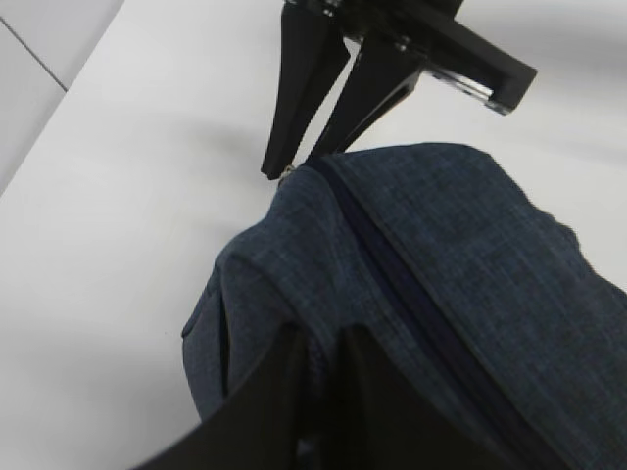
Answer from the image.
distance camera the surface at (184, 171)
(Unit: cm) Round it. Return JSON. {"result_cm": 38}
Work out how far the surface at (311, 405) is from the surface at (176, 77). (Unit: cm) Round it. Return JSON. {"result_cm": 37}
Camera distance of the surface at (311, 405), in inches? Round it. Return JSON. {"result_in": 4}
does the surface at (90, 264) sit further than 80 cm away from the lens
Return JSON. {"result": false}
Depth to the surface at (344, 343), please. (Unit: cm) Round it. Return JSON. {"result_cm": 11}
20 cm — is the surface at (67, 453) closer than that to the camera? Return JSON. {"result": false}
